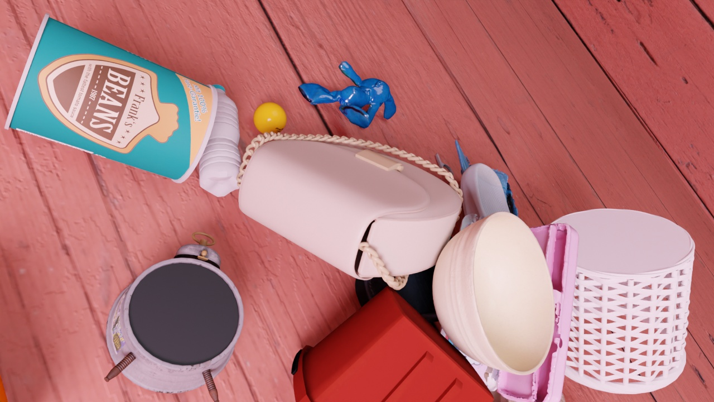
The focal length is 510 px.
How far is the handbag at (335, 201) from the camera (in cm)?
54.8
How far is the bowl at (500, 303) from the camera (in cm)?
50.3
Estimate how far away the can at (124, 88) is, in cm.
45.6
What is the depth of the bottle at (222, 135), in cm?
55.4
